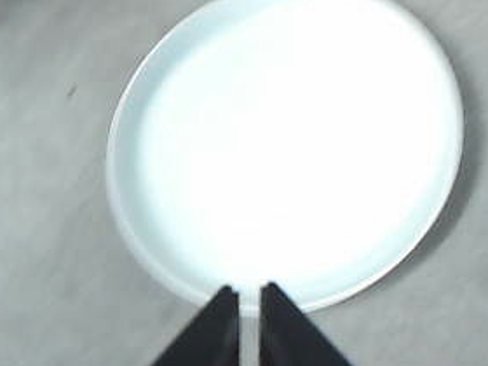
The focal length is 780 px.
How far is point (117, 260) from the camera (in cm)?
41.8
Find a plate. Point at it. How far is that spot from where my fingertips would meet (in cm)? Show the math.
Where the fingertips would meet: at (251, 310), depth ≈ 12.3 cm
Plate: at (288, 133), depth ≈ 41.6 cm
Ahead = object depth - fingertip depth = 41.6 - 12.3 = 29.3 cm
Right of the fingertips ≈ 2.2 cm
Down from the fingertips ≈ -2.3 cm
Distance = √(ahead² + right² + down²) = √(29.3² + 2.2² + (-2.3)²) = 29.5 cm
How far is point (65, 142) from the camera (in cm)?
45.8
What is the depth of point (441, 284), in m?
0.36
